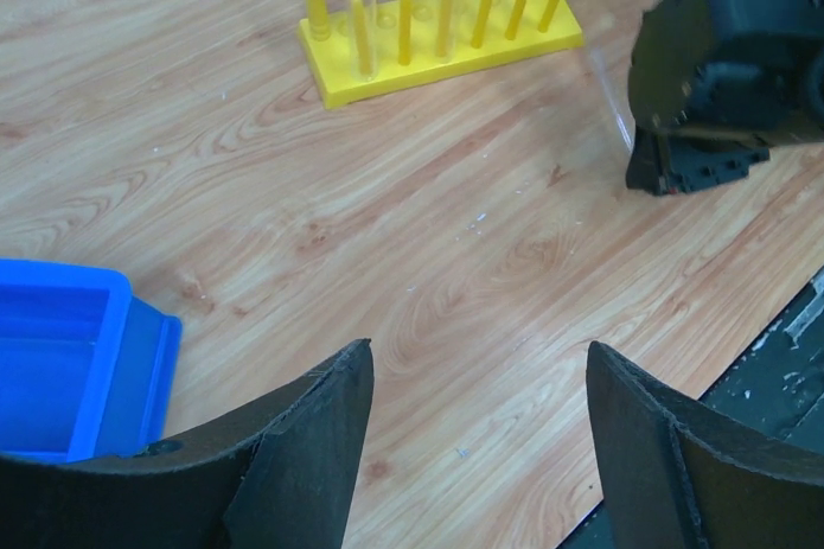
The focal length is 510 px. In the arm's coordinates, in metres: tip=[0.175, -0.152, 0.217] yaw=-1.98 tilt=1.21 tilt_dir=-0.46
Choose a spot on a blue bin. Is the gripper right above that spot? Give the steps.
Blue bin: at (74, 344)
Where the gripper would land: (434, 410)
Gap right in the image ≈ -0.231 m
Gap up in the image ≈ 0.034 m
Image right, in the arm's axes = (cos(yaw), sin(yaw)) = (cos(-1.98), sin(-1.98)) = (-0.398, -0.917)
Image up, in the arm's axes = (-sin(yaw), cos(yaw)) = (0.917, -0.398)
Move = gap right * image right + gap up * image up = -0.231 * (-0.398, -0.917) + 0.034 * (0.917, -0.398) = (0.123, 0.198) m
Goal = tip + move = (0.175, -0.152) + (0.123, 0.198) = (0.298, 0.046) m
Length of the move = sqrt(0.123^2 + 0.198^2) = 0.233 m
Lined up (within 0.02 m)? 0.233 >= 0.02, so no
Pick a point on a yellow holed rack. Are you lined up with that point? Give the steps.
Yellow holed rack: at (398, 44)
Where the gripper would land: (434, 410)
Gap right in the image ≈ -0.040 m
Gap up in the image ≈ 0.269 m
Image right, in the arm's axes = (cos(yaw), sin(yaw)) = (cos(-1.98), sin(-1.98)) = (-0.398, -0.917)
Image up, in the arm's axes = (-sin(yaw), cos(yaw)) = (0.917, -0.398)
Move = gap right * image right + gap up * image up = -0.040 * (-0.398, -0.917) + 0.269 * (0.917, -0.398) = (0.263, -0.070) m
Goal = tip + move = (0.175, -0.152) + (0.263, -0.070) = (0.438, -0.222) m
Length of the move = sqrt(0.263^2 + (-0.070)^2) = 0.272 m
Lined up (within 0.02 m)? 0.272 >= 0.02, so no
